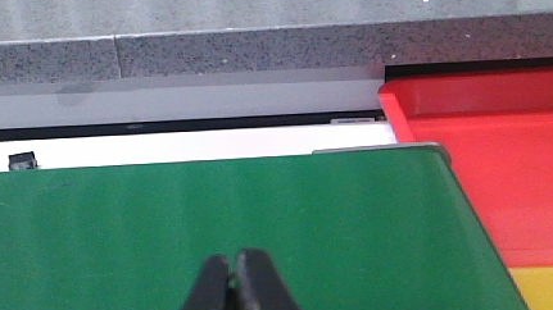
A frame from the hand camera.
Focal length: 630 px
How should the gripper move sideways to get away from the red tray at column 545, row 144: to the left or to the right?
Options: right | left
left
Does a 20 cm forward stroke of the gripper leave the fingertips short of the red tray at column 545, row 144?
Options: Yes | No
Yes
